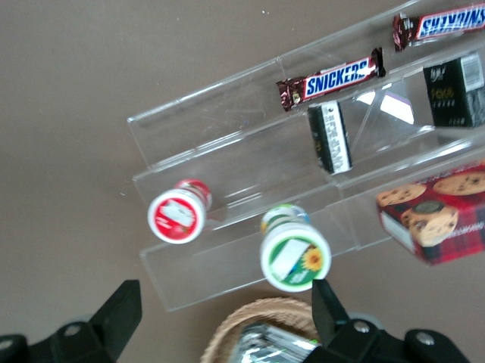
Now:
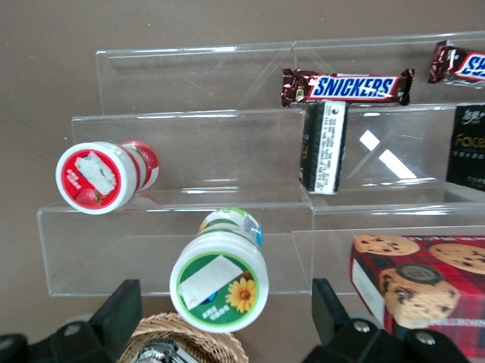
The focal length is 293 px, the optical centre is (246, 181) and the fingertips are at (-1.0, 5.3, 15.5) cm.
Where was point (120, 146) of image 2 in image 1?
[183, 188]
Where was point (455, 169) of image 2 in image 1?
[438, 116]
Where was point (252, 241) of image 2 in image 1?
[304, 223]
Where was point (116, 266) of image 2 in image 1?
[209, 274]
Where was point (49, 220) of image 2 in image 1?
[151, 257]
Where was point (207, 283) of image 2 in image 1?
[288, 259]
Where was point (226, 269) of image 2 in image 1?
[297, 246]
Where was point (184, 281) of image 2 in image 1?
[273, 263]
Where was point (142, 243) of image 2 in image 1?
[222, 252]
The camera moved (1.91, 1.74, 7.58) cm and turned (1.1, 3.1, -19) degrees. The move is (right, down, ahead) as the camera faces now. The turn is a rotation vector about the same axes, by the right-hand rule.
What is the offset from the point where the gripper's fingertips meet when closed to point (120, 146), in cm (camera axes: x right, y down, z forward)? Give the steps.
In image 1: (183, 188)
Lens distortion: small
Corrected for the turn = (183, 188) rotated by (-1.1, -3.1, 19) degrees = (167, 170)
Parallax in x = 167 − 120 = 47 px
Pixels from centre = 167 − 246 = -79 px
Depth = (focal length × move right − pixels from centre × move ahead) ÷ parallax = (293 × 1.91 − (-79) × 7.58) ÷ 47 = (559.63 − (-598.82)) ÷ 47 = 1158.45 ÷ 47 = 24.6 cm
Right of the camera = (x − centre x) × depth ÷ focal length = (120 − 246) × 24.6 ÷ 293 = -10.6 cm
Down from the camera = (y − centre y) × depth ÷ focal length = (146 − 181) × 24.6 ÷ 293 = -2.9 cm
From the fingertips = (right, down, depth) − fingertips = (-10.6, -2.9, 24.6) − (-1.0, 5.3, 15.5) = (-9.6, -8.2, 9.1) cm
Between the fingers? no
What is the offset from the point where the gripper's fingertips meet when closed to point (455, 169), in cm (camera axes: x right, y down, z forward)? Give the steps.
In image 1: (438, 116)
Lens distortion: small
Corrected for the turn = (438, 116) rotated by (-1.1, -3.1, 19) degrees = (425, 185)
Parallax in x = 425 − 455 = -30 px
Pixels from centre = 425 − 246 = 179 px
Depth = (focal length × move right − pixels from centre × move ahead) ÷ parallax = (293 × 1.91 − 179 × 7.58) ÷ (-30) = (559.63 − 1356.82) ÷ (-30) = -797.19 ÷ (-30) = 26.6 cm
Right of the camera ≈ 19.2 cm
Down from the camera ≈ -1.2 cm
From the fingertips = (right, down, depth) − fingertips = (19.2, -1.2, 26.6) − (-1.0, 5.3, 15.5) = (20.2, -6.5, 11.1) cm
Between the fingers? no
